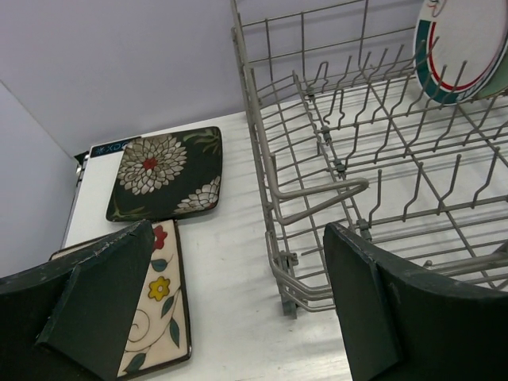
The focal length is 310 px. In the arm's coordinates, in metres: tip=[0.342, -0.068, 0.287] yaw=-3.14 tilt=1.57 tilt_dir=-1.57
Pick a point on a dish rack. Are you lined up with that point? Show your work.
Dish rack: pixel (355, 148)
Spot straight below the gripper: (279, 357)
Gap right in the picture ≈ 0.139 m
Gap up in the picture ≈ 0.291 m
Picture right, in the arm's axes = (cos(yaw), sin(yaw)) = (cos(-3.14), sin(-3.14)) = (-1.000, -0.002)
Picture up, in the arm's axes = (-sin(yaw), cos(yaw)) = (0.002, -1.000)
Move = gap right * picture right + gap up * picture up = 0.139 * (-1.000, -0.002) + 0.291 * (0.002, -1.000) = (-0.138, -0.291) m
New position = tip + move = (0.342, -0.068) + (-0.138, -0.291) = (0.204, -0.359) m
Distance to move = sqrt((-0.138)^2 + (-0.291)^2) = 0.322 m
Lined up (within 0.02 m)? 0.322 >= 0.02, so no
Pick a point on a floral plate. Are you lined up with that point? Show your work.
Floral plate: pixel (170, 172)
Spot straight below the gripper: (279, 357)
Gap right in the picture ≈ -0.179 m
Gap up in the picture ≈ 0.302 m
Picture right, in the arm's axes = (cos(yaw), sin(yaw)) = (cos(-3.14), sin(-3.14)) = (-1.000, -0.002)
Picture up, in the arm's axes = (-sin(yaw), cos(yaw)) = (0.002, -1.000)
Move = gap right * picture right + gap up * picture up = -0.179 * (-1.000, -0.002) + 0.302 * (0.002, -1.000) = (0.180, -0.302) m
New position = tip + move = (0.342, -0.068) + (0.180, -0.302) = (0.522, -0.370) m
Distance to move = sqrt(0.180^2 + (-0.302)^2) = 0.352 m
Lined up (within 0.02 m)? 0.352 >= 0.02, so no
